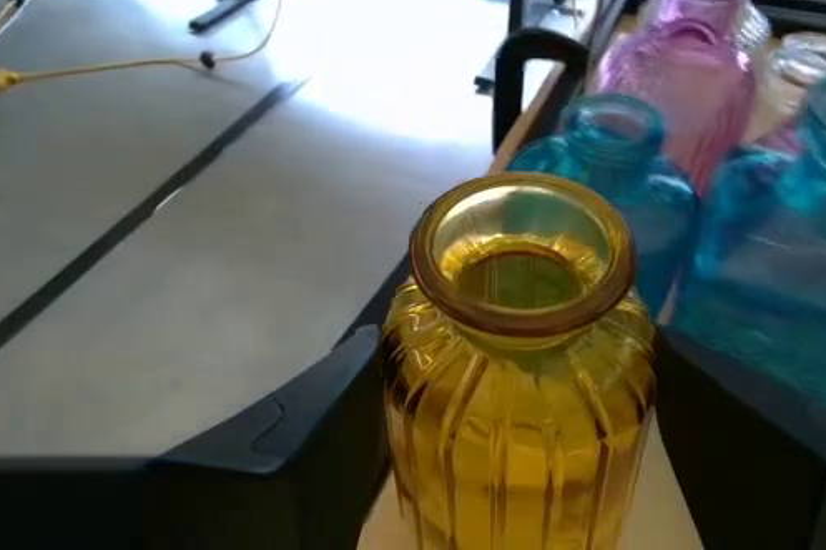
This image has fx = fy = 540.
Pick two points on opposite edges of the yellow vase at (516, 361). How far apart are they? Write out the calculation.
True span ≈ 4.6 cm
Edge pixels: (386, 361), (652, 361)
Apparent span = 652 − 386 = 266 px
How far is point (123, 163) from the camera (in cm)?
171.8
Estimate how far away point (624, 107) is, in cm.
15.9
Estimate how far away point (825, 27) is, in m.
0.481
